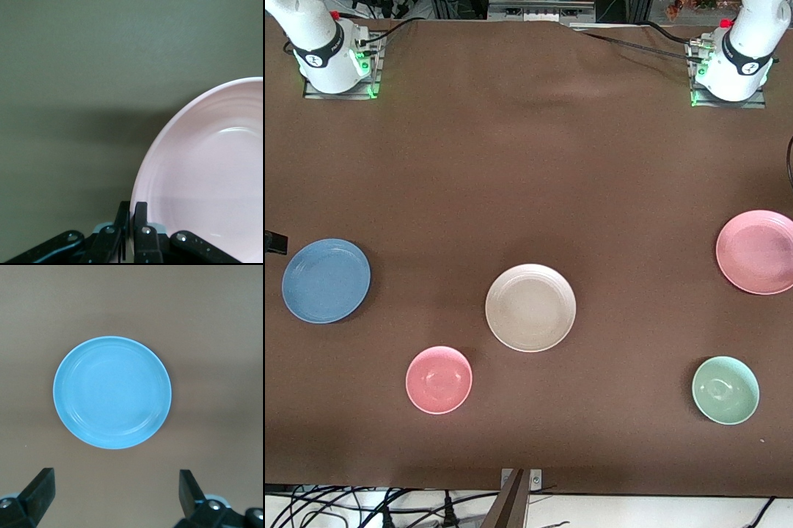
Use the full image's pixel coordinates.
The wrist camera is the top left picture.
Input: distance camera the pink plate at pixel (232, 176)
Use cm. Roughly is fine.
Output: ~19 cm
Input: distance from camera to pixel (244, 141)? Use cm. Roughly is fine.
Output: ~18 cm
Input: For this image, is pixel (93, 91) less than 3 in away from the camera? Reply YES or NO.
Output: NO
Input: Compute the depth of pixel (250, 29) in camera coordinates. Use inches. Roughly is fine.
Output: ~6 in
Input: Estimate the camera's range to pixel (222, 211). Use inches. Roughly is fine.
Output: ~8 in
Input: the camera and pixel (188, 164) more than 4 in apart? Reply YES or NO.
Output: YES
